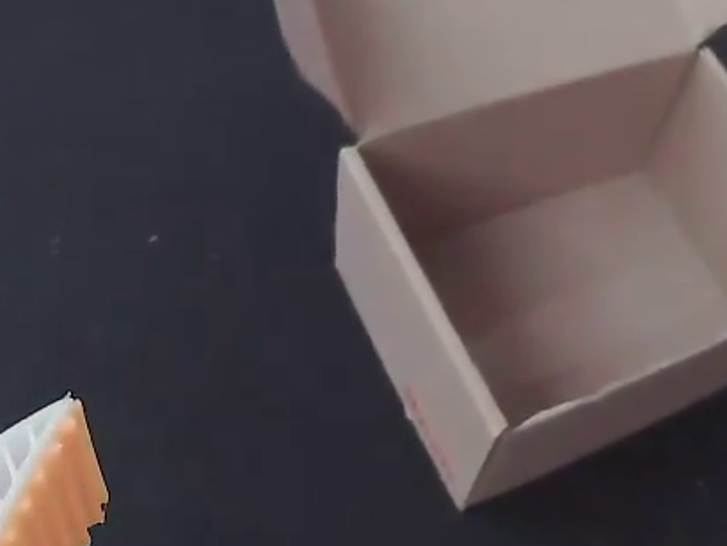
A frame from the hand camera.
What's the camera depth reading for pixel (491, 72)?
38.4 centimeters

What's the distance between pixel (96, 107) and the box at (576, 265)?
25.7 centimeters

